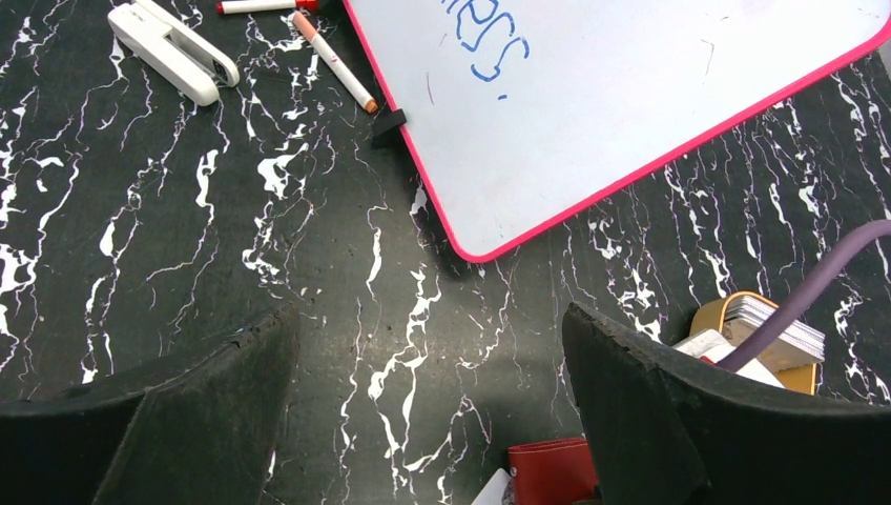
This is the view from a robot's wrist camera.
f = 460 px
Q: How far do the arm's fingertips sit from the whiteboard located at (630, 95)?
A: It measures 23.4 cm.
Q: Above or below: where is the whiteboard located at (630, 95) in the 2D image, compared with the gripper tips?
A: In the 2D image, the whiteboard located at (630, 95) is above the gripper tips.
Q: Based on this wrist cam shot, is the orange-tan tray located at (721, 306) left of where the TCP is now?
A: no
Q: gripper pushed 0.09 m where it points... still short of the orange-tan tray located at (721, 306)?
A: yes
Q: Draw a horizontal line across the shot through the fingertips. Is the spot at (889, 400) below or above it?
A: In the shot, the spot at (889, 400) is below the fingertips.
